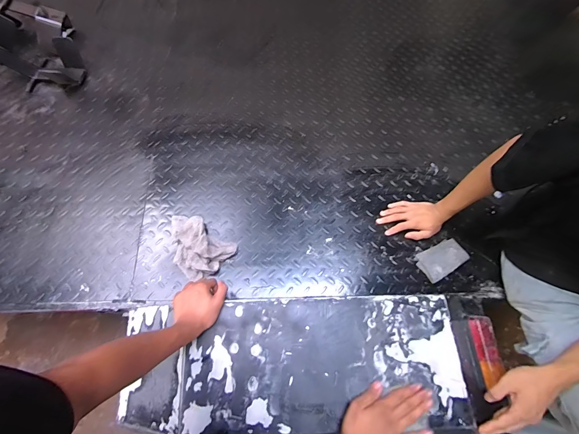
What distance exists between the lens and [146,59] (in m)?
0.98

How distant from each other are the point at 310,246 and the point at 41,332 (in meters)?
1.19

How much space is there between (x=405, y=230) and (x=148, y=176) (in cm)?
72.6

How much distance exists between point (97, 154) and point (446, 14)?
1352 millimetres

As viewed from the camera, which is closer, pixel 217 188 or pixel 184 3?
pixel 217 188

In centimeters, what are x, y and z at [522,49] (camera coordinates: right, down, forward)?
(84.8, -61.5, 111.3)

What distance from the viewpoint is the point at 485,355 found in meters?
0.65

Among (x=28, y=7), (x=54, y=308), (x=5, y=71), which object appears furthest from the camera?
(x=28, y=7)

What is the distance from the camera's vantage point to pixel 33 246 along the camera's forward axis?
2.387ft

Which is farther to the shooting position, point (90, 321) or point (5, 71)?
point (90, 321)

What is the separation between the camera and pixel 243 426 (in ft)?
1.77

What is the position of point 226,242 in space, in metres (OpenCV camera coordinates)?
(-0.166, 0.066, 0.764)

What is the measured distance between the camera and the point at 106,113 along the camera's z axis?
910 millimetres

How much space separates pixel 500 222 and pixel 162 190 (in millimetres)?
884

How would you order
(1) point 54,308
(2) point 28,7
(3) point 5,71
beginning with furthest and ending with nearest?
(2) point 28,7 → (3) point 5,71 → (1) point 54,308

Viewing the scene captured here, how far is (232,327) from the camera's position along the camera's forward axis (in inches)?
23.41

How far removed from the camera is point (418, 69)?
1049mm

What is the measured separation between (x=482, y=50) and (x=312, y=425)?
1.30 meters

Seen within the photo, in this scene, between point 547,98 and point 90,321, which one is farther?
point 90,321

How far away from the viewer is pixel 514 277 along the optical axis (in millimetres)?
714

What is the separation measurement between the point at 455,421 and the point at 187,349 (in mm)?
515

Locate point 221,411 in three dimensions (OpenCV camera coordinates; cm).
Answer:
(-12.7, 35.5, 54.5)

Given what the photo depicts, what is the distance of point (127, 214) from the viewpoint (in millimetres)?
783
